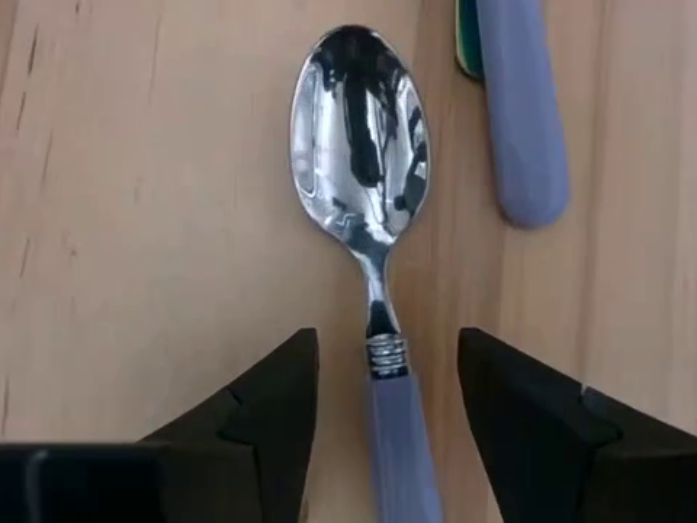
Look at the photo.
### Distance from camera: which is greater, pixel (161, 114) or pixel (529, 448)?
Between pixel (161, 114) and pixel (529, 448), the object deeper in the scene is pixel (161, 114).

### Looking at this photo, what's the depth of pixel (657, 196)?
In camera coordinates, pixel (657, 196) has a depth of 123 millimeters.

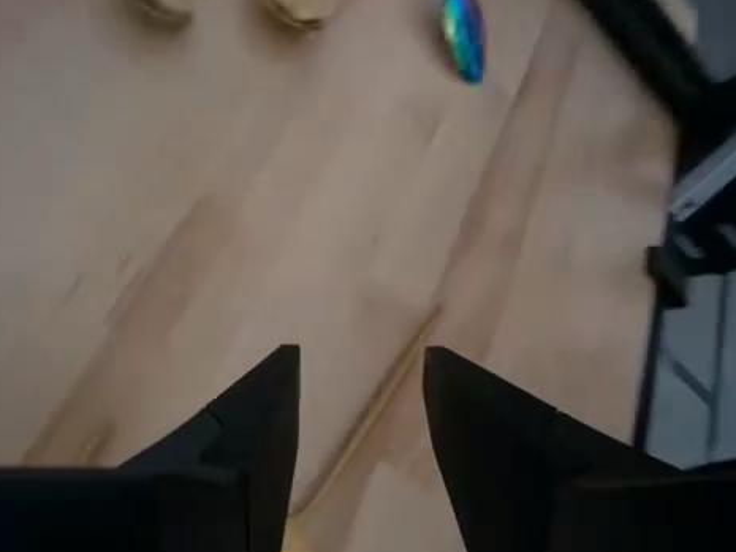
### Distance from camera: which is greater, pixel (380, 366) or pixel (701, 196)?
Between pixel (380, 366) and pixel (701, 196), the object deeper in the scene is pixel (701, 196).

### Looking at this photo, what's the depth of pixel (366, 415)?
In camera coordinates, pixel (366, 415) has a depth of 254 millimeters.

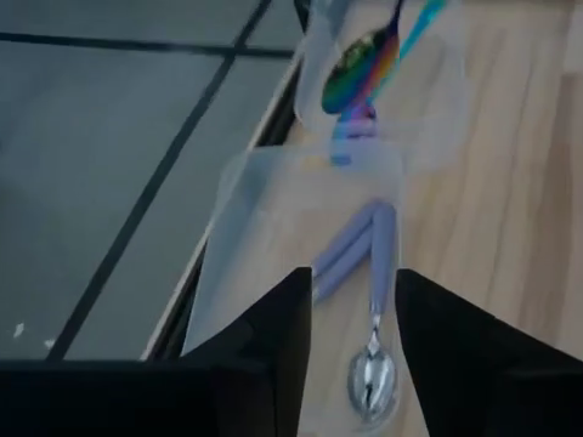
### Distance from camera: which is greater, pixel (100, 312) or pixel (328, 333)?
Between pixel (100, 312) and pixel (328, 333), the object deeper in the scene is pixel (100, 312).

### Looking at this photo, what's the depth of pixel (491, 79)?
In camera coordinates, pixel (491, 79) has a depth of 372 millimeters.

